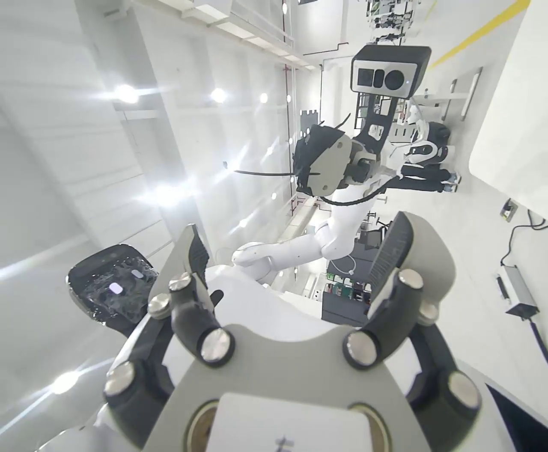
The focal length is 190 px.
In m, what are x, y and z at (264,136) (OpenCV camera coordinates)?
(-0.865, -2.482, 6.285)

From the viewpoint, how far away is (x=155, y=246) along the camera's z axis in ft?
11.901

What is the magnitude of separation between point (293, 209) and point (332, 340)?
319.68 inches

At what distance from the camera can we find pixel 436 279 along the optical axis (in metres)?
0.083

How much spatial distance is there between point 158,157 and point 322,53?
582.8cm

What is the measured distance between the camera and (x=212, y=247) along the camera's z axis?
4866 mm

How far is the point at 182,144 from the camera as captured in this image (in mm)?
3621

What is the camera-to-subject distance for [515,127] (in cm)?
39.7

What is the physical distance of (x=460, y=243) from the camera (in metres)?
1.885

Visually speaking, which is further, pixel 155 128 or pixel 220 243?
pixel 220 243

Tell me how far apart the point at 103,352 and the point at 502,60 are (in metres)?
6.209

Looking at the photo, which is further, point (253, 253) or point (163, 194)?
point (163, 194)

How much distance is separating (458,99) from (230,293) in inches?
119.78

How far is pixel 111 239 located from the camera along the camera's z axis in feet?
9.531

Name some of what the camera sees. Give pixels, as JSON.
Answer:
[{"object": "zip tie", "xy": [261, 173]}]

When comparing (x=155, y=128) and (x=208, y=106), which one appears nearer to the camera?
(x=155, y=128)

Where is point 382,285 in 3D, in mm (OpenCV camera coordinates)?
(43, 35, 90)

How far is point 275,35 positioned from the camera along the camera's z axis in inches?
210.49
